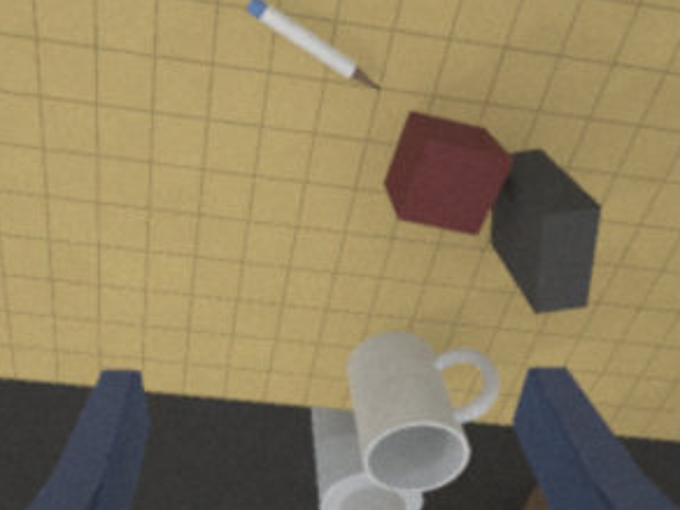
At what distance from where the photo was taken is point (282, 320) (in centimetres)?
43.3

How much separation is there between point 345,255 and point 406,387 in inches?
3.82

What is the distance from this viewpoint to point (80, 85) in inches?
12.93

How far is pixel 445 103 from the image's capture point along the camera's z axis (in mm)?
361

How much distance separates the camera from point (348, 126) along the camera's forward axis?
1.186 feet

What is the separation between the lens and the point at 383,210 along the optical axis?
395 mm

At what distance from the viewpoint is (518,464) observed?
188.7 cm

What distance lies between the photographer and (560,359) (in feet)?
1.58

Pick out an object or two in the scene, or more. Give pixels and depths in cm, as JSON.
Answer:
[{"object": "mug", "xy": [413, 397], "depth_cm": 39.4}, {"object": "cube", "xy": [445, 173], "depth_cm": 33.1}, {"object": "pencil", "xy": [308, 40], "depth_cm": 32.4}, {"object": "box", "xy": [546, 234], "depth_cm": 32.1}]

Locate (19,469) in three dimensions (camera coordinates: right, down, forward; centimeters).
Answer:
(-96.5, 64.6, 169.3)

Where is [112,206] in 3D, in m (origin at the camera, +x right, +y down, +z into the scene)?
(-0.147, -0.032, 0.370)

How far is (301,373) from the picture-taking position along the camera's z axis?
46.3 cm
